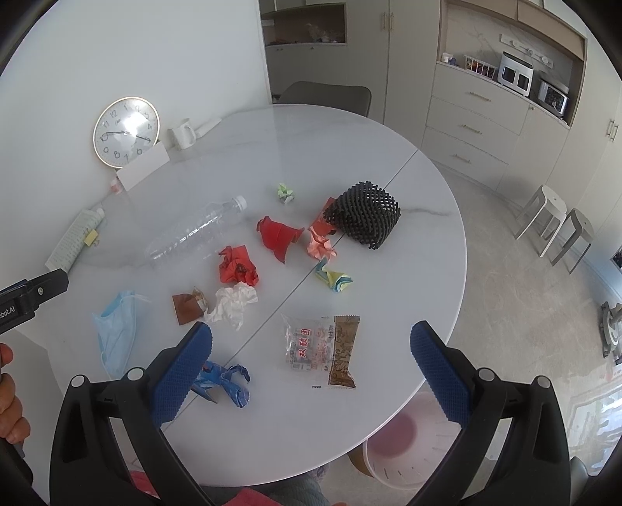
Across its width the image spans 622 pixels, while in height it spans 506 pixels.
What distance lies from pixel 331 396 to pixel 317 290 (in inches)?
6.49

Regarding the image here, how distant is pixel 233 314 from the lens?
0.323 meters

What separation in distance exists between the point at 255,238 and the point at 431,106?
1.964 m

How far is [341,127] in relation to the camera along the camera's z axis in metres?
0.730

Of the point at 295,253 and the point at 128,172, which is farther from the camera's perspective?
the point at 128,172

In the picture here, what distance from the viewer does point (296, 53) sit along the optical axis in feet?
5.999

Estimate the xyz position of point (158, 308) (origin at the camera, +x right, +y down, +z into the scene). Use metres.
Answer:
(-0.277, 0.095, 0.364)

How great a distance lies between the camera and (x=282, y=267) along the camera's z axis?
404 millimetres

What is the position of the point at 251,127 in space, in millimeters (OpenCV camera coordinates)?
(-218, -472, 778)

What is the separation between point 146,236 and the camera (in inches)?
18.75

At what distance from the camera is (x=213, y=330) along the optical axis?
13.38 inches

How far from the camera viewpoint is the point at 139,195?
0.591 meters

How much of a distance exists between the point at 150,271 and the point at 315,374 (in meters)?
0.380

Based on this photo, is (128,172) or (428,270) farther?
(128,172)

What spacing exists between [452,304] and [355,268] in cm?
17.7

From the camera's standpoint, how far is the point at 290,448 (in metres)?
0.234

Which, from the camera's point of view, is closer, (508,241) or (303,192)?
(303,192)

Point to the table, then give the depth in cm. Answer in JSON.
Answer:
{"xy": [408, 187], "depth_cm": 51.8}
